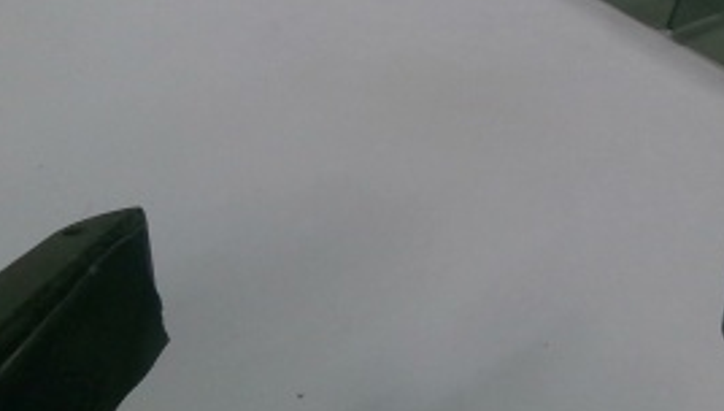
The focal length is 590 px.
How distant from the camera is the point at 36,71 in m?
0.246

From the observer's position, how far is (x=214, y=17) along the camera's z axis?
0.278 m

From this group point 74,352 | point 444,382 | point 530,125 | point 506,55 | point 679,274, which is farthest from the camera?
point 506,55

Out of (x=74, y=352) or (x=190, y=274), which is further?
(x=190, y=274)

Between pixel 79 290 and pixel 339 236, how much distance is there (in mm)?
114

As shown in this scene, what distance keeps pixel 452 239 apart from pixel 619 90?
0.372 feet

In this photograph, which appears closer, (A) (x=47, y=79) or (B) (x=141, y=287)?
(B) (x=141, y=287)

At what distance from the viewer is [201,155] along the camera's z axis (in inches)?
8.23

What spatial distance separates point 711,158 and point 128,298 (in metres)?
0.207

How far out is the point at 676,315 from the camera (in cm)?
16.3

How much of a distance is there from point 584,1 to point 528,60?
70 millimetres

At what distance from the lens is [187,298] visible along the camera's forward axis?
6.59 inches

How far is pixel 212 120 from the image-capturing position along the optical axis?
223 millimetres

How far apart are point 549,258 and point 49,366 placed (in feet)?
0.473

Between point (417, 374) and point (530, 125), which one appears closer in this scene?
point (417, 374)

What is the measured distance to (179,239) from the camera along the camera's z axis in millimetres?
182

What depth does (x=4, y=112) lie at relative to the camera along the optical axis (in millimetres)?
227

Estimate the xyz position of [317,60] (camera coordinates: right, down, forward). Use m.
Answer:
(-0.019, -0.063, 0.252)

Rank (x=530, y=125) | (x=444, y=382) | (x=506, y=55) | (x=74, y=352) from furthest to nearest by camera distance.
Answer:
(x=506, y=55) > (x=530, y=125) > (x=444, y=382) > (x=74, y=352)

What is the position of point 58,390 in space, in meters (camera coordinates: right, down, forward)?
(-0.035, 0.021, 0.069)

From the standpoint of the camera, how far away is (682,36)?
26.2 cm

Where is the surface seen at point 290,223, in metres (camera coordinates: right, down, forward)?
(-0.023, 0.005, 0.187)

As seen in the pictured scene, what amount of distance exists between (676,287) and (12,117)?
0.786ft
